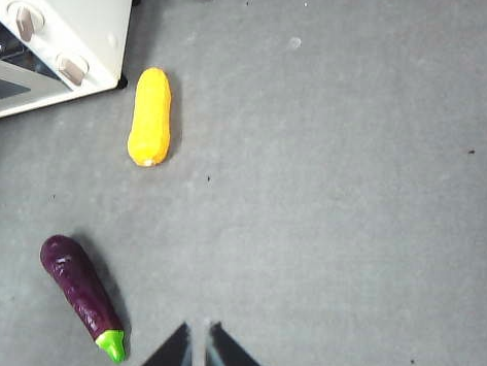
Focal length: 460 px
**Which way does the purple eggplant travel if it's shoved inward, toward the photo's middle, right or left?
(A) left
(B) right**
(B)

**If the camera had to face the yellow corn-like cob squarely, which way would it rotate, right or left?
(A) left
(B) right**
(A)

